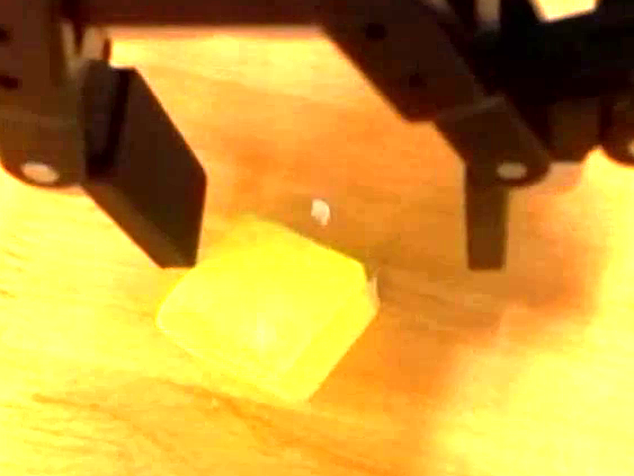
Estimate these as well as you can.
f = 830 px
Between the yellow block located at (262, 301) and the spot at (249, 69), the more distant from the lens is the spot at (249, 69).
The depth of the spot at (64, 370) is 20 centimetres.
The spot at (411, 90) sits 10 centimetres from the camera.
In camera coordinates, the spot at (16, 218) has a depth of 22 centimetres.
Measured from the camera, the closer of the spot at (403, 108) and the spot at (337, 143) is the spot at (403, 108).
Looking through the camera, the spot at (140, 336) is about 20 centimetres away.
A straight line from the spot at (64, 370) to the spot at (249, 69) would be 9 centimetres long.
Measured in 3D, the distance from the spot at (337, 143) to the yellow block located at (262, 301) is 5 centimetres.
